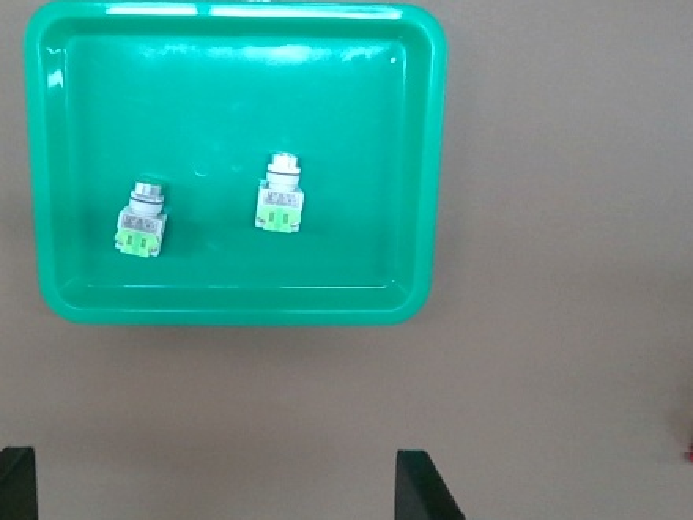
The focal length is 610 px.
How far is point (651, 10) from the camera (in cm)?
50.5
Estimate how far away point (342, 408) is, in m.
0.576
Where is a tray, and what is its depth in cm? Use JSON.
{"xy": [180, 95], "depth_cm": 51.1}
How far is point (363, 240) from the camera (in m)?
0.542
